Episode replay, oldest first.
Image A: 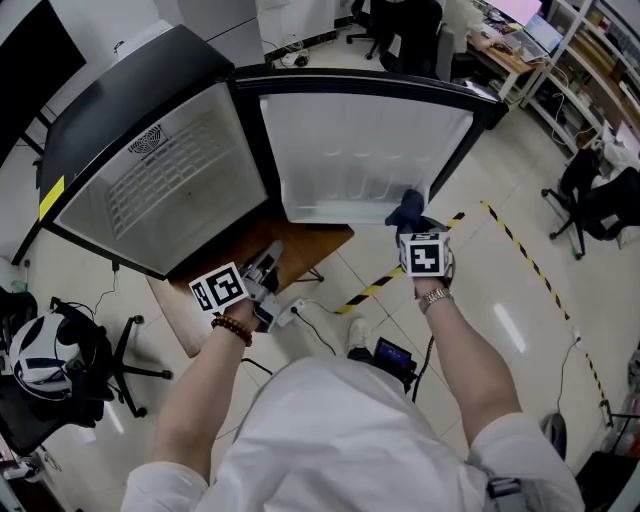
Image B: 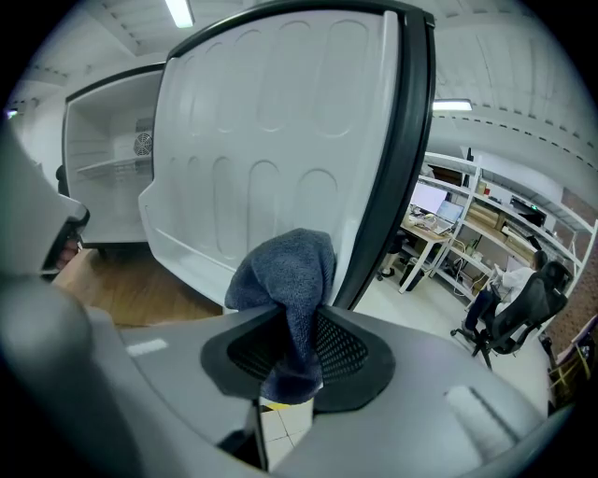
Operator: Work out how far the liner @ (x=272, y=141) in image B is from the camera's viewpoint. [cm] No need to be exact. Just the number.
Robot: 12
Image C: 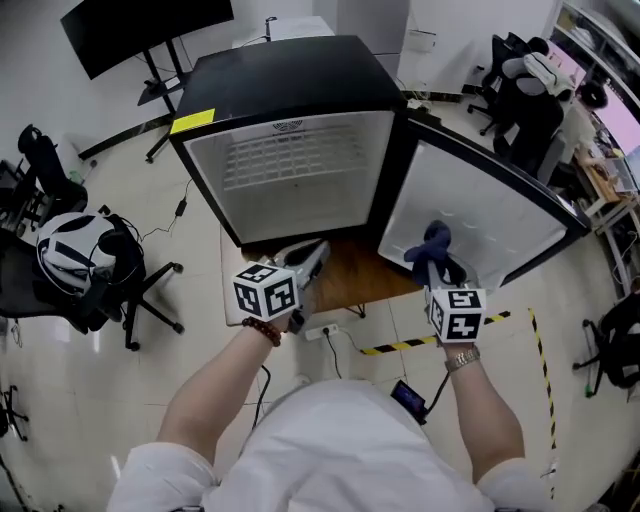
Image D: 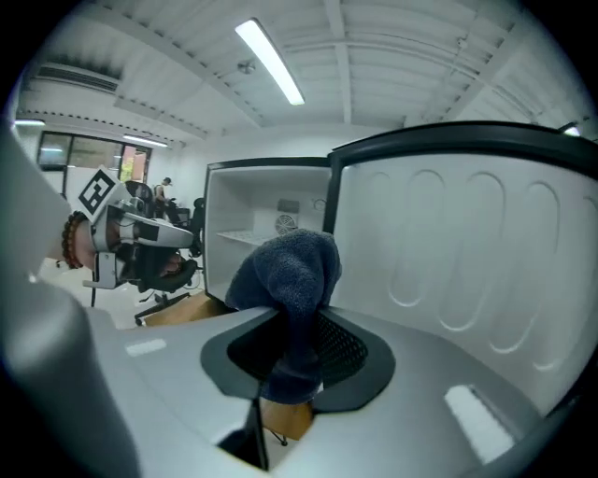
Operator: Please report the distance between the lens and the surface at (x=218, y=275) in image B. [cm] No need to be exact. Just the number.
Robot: 20
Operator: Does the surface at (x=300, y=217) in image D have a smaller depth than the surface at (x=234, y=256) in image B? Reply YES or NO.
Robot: NO
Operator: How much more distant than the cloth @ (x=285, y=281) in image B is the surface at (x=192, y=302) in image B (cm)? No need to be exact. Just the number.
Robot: 15
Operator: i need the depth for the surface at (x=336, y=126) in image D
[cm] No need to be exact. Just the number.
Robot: 202
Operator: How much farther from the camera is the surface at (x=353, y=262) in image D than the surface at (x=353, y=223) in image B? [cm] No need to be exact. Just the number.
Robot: 8
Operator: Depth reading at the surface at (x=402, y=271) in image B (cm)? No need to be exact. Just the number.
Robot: 190
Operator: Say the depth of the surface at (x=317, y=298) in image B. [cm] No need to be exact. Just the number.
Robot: 8
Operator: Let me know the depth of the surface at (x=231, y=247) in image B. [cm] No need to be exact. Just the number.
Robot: 20
